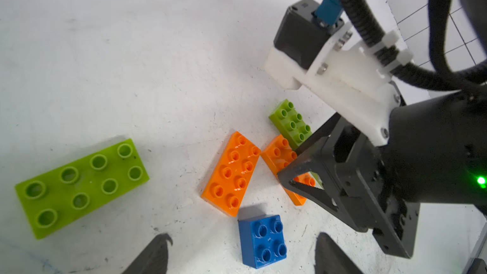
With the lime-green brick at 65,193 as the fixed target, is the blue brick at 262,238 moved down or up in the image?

up

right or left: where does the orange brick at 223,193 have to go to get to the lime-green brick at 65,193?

left

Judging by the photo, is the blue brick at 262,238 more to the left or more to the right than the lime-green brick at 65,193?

right

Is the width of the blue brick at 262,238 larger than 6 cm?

no

